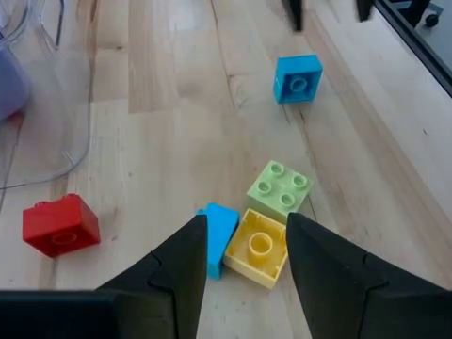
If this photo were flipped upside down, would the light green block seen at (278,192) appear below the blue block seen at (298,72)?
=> No
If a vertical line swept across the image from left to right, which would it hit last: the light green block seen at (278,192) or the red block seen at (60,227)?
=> The light green block
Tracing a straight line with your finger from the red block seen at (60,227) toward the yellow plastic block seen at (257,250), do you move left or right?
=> Right
